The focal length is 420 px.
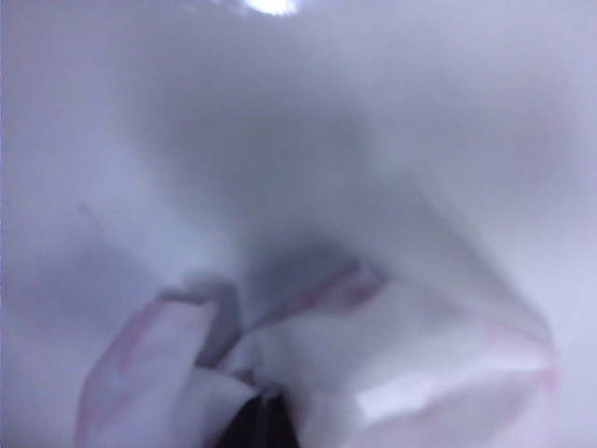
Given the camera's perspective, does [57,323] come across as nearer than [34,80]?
No

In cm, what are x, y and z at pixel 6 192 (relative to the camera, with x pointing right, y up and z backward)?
(-5.8, 0.6, -8.2)

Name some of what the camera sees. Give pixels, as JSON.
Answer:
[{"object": "wipes", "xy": [393, 372]}]

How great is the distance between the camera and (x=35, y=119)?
0.250ft

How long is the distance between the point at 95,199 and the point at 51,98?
0.020 m

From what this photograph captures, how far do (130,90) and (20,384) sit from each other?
7.8 centimetres

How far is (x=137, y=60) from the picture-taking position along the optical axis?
72 mm

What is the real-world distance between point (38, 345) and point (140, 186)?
0.049 metres

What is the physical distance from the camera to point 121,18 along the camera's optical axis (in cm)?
6.9

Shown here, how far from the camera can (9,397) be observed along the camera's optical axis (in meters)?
0.104

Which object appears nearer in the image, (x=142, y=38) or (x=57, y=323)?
(x=142, y=38)

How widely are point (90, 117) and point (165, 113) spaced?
1.4 cm

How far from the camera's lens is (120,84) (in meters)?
0.073

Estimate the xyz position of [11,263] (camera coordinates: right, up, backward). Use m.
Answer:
(-0.062, -0.008, -0.089)

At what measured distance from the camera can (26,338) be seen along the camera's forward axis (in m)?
0.098

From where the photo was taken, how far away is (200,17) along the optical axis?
0.227 ft

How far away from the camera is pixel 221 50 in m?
0.071
